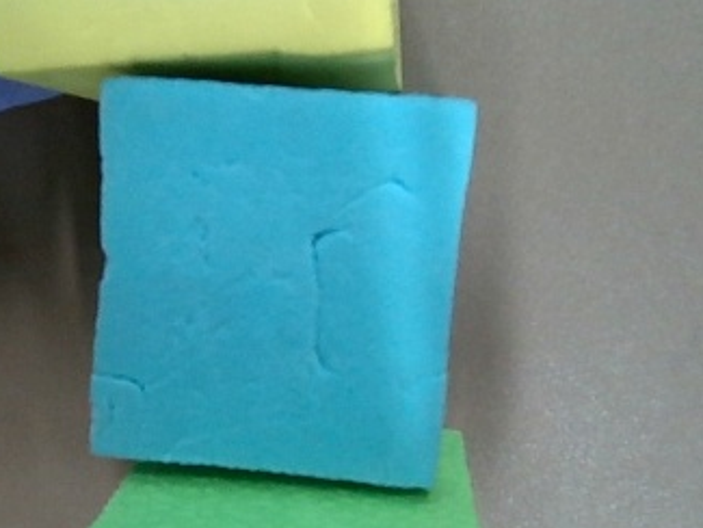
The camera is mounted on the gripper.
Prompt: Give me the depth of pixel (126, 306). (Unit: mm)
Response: Pixel (126, 306) has a depth from the camera of 133 mm.

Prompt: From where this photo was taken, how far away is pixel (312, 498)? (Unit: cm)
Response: From the viewpoint of this photo, pixel (312, 498) is 13.6 cm away.

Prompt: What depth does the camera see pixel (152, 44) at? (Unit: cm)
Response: In camera coordinates, pixel (152, 44) has a depth of 13.0 cm.

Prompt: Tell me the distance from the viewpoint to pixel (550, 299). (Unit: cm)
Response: From the viewpoint of this photo, pixel (550, 299) is 18.6 cm away.

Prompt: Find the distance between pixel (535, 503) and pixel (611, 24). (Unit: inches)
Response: The vector from pixel (535, 503) to pixel (611, 24) has a length of 4.2 in.

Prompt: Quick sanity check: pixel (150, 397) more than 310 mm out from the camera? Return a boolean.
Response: false

